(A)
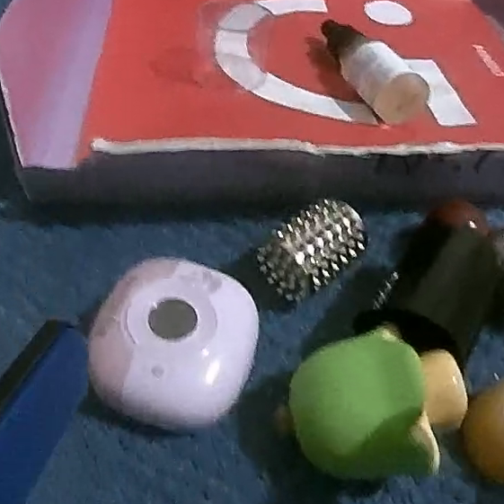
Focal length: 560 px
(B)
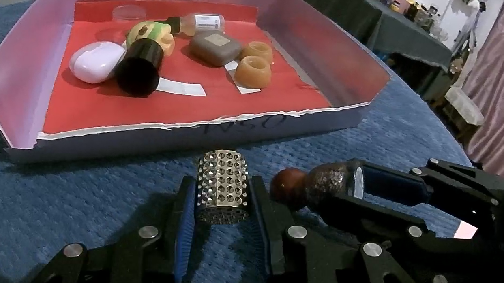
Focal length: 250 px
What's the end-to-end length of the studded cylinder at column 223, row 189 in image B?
1.4 inches
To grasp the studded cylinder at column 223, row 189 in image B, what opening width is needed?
0.9 inches
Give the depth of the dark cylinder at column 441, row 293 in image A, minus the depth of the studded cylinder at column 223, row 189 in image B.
1.7 inches
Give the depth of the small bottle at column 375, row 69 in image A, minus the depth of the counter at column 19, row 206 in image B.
5.9 inches
